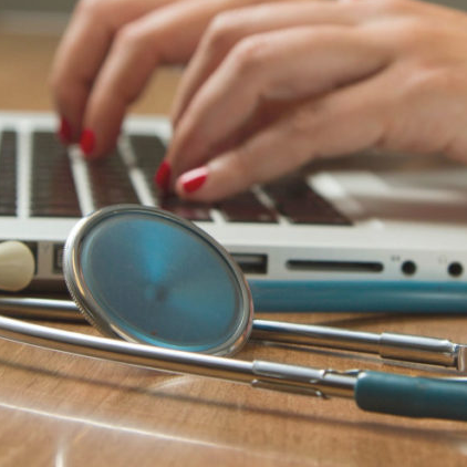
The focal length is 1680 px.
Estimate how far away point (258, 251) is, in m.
0.410
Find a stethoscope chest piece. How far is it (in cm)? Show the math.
Position in the image: (156, 281)
Endpoints: (70, 238), (249, 327)
Size in pixels = √((249 - 70)² + (327 - 238)²) = 200 px
Physical size ≈ 4.3 cm
Distance from the camera = focal length · physical size / size in pixels = 1680 · 4.3 / 200 = 36.1 cm
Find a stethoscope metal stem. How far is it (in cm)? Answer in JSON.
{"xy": [304, 338], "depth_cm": 36.6}
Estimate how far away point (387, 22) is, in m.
0.508
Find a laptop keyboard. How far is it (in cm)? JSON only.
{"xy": [123, 189], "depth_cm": 49.6}
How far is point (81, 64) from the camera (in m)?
0.599
